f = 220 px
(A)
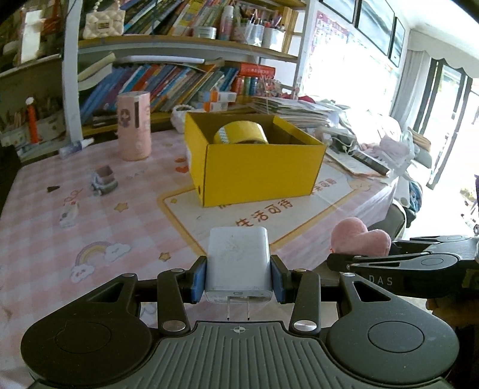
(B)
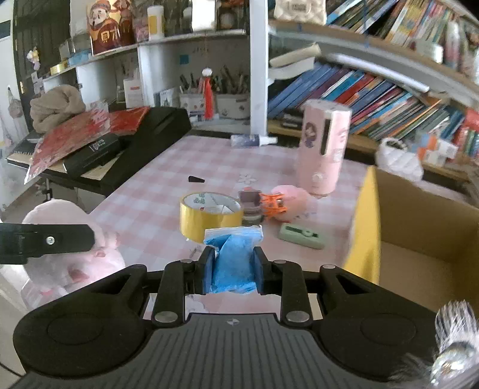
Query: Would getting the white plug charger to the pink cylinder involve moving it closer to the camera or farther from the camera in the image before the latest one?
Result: farther
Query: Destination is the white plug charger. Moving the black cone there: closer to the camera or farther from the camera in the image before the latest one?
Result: closer
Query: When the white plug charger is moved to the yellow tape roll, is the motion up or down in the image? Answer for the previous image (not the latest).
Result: up
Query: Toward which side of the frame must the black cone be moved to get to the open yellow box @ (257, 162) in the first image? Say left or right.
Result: right
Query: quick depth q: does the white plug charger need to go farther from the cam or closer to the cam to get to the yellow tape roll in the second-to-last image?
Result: farther
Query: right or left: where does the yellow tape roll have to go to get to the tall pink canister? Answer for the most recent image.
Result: right
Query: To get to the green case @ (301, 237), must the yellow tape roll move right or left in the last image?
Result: right
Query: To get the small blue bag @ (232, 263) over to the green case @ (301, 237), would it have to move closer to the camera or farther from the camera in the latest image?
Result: farther
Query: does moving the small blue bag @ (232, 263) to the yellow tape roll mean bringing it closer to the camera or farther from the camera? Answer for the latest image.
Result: farther
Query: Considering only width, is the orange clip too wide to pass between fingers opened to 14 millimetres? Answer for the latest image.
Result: yes
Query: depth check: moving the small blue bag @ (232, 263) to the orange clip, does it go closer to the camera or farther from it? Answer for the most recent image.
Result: farther
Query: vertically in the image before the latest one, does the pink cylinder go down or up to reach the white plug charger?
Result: down
